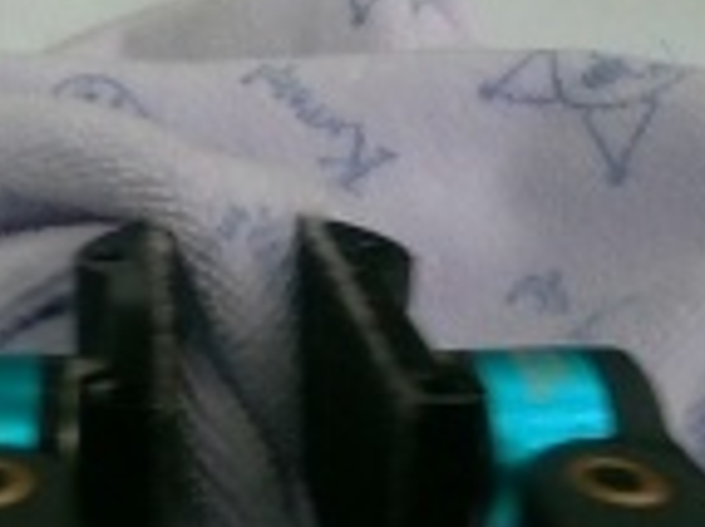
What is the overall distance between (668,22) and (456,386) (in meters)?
0.210

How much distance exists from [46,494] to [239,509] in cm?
3.5

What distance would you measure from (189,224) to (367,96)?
5.1cm

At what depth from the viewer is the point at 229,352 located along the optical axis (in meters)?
0.105

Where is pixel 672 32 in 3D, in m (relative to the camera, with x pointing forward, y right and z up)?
(0.269, 0.072, 0.053)

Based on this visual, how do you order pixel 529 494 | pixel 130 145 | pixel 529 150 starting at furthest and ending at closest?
pixel 529 150
pixel 130 145
pixel 529 494

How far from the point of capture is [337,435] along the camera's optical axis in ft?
0.302

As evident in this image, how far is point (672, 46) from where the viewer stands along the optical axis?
26.5 centimetres

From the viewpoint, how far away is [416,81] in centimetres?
15.4

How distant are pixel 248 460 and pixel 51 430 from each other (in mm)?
29

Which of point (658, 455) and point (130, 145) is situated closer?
point (658, 455)

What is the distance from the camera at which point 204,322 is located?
0.346ft

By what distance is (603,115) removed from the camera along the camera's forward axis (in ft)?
0.494

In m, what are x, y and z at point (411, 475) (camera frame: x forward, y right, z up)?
(0.080, 0.004, -0.015)

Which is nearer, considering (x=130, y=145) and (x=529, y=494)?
(x=529, y=494)

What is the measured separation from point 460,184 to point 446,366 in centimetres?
7.3

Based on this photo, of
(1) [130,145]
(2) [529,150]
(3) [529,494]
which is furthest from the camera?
(2) [529,150]

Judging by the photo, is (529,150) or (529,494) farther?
(529,150)

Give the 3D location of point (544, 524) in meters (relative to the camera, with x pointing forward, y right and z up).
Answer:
(0.071, 0.012, -0.016)

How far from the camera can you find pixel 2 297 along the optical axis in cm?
11.1

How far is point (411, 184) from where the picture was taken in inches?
6.00

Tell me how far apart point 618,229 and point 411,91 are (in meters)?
0.033

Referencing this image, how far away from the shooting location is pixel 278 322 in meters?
0.107
